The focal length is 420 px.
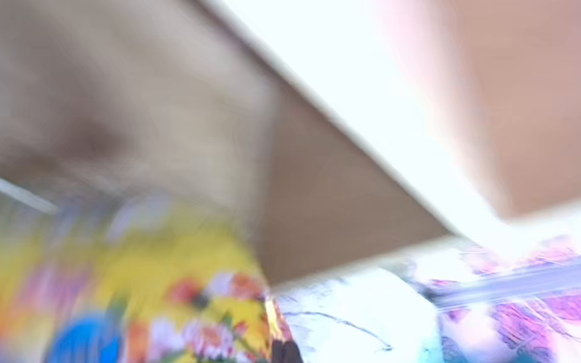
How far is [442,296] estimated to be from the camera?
917mm

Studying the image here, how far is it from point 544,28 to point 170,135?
0.220 meters

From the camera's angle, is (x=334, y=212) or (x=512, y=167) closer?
(x=512, y=167)

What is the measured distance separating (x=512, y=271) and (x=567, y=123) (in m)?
0.740

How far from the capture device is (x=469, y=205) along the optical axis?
18.6 cm

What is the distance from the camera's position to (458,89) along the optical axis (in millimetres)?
221

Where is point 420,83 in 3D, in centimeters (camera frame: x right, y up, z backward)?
(6.0, 4.3, -19.4)

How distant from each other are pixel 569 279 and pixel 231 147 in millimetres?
741

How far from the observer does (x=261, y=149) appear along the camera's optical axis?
0.328 meters

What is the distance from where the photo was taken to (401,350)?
0.756 meters

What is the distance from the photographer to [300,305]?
0.591 m

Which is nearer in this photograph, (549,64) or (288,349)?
(288,349)

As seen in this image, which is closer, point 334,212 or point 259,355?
point 259,355

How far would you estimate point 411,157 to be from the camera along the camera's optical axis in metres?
0.164

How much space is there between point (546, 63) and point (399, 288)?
2.195 feet

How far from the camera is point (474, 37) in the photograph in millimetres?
232

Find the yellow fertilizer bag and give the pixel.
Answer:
(86, 329)

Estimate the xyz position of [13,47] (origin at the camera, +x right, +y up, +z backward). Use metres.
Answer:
(-0.145, 0.066, -0.208)
